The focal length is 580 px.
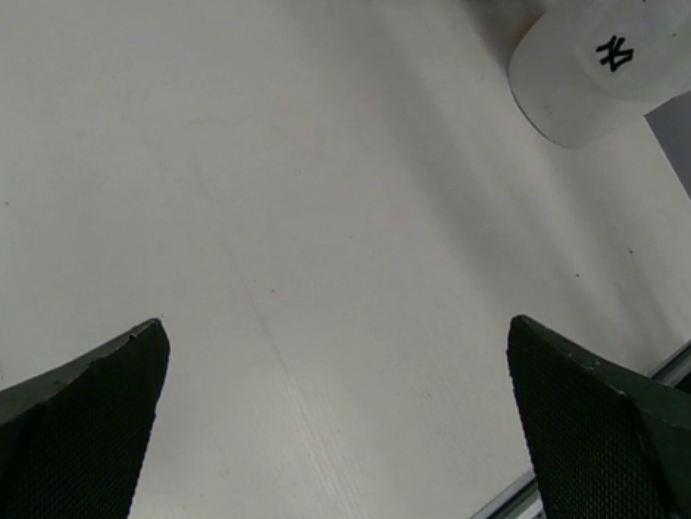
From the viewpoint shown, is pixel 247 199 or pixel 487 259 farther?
pixel 487 259

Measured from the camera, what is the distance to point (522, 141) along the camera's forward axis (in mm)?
640

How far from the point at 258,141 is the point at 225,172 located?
4.4 cm

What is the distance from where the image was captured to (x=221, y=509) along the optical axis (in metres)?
0.387

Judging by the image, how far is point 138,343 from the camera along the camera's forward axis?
0.129 meters

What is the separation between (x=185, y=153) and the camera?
0.455 m

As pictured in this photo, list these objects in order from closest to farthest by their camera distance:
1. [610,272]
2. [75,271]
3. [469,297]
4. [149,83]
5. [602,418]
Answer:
[602,418], [75,271], [149,83], [469,297], [610,272]

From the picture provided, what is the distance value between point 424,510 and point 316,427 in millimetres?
112

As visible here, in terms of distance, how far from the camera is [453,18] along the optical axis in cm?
65.4

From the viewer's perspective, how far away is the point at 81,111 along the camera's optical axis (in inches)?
16.86

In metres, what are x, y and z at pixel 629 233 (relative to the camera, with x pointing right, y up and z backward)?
(0.336, 0.031, -0.678)

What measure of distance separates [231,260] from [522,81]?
1.350 ft

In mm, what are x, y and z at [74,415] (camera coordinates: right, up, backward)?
(-47, -27, -98)

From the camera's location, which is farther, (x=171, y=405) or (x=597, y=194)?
(x=597, y=194)

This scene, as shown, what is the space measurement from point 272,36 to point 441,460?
0.405 m

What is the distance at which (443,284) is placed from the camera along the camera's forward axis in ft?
1.737

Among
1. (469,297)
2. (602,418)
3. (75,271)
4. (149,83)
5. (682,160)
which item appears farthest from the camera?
(682,160)

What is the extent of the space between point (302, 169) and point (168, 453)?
251mm

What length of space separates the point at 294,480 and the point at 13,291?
0.231 m

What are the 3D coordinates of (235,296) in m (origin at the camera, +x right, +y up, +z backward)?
(-0.083, -0.028, -0.438)

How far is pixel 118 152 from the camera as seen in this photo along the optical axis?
431mm

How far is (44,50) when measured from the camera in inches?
16.93

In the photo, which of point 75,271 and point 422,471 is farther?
point 422,471
